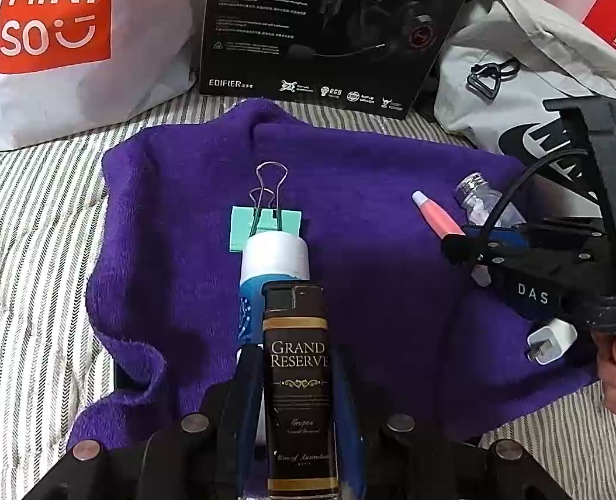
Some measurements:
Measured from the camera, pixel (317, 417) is 4.0 inches away.
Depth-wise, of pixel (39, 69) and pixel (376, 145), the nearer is pixel (39, 69).
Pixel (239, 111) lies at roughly 8.9 inches from the camera.
